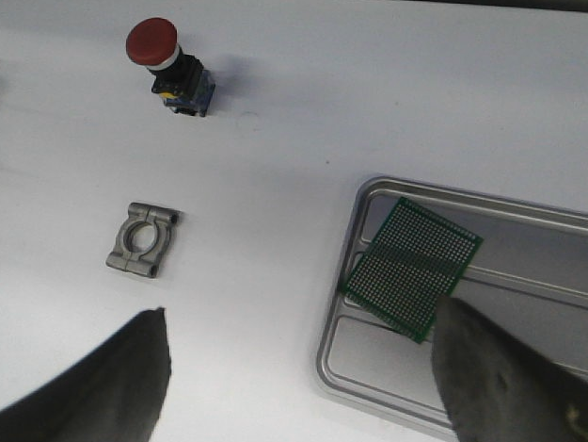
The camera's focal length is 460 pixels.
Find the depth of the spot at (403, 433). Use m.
0.280 meters.
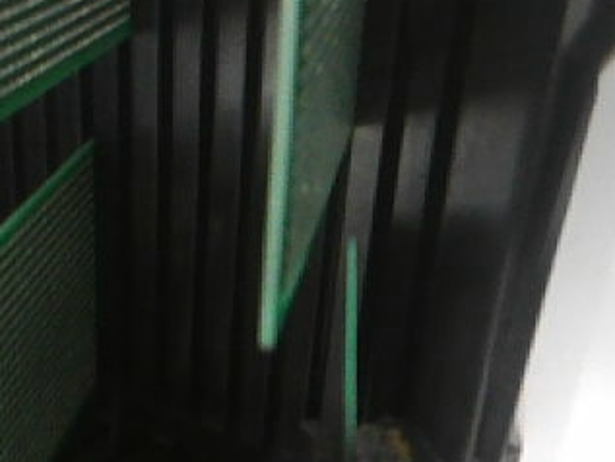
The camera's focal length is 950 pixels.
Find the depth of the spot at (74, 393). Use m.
0.203 meters.
